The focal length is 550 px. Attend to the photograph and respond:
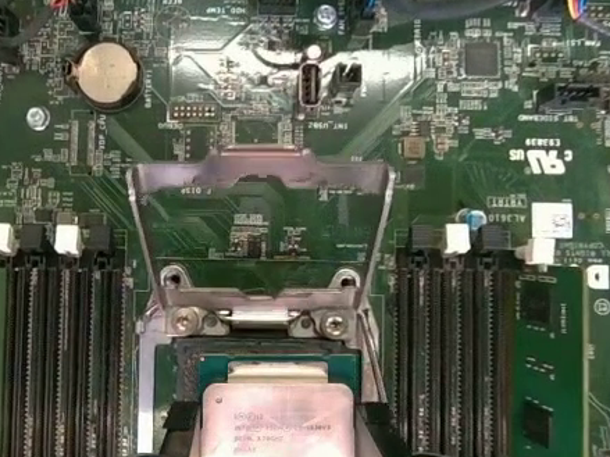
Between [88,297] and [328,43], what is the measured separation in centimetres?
11.4

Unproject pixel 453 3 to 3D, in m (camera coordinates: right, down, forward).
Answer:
(0.046, -0.071, 0.176)

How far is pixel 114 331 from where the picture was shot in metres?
0.171

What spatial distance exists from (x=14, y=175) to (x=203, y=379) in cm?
9.0

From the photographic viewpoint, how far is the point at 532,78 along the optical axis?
0.188 m

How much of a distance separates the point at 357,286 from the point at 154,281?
0.065 meters

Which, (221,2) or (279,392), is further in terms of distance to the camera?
(221,2)

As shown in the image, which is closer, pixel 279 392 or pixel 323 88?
pixel 279 392

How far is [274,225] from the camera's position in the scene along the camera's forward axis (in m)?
0.178

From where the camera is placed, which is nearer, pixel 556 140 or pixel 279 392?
pixel 279 392

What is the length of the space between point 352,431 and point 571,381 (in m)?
0.060

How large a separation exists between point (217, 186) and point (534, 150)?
10.4 centimetres

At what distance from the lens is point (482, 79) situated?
0.611 ft

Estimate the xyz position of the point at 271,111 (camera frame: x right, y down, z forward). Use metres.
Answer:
(-0.011, -0.038, 0.180)

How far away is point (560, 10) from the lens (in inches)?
7.06

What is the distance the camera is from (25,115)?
172mm

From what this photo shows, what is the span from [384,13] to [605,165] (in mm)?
88

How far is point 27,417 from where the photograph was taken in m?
0.167

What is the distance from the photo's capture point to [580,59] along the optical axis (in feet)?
0.622

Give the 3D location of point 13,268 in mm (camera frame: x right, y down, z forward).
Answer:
(-91, 13, 165)

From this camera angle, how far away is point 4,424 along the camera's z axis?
166 millimetres
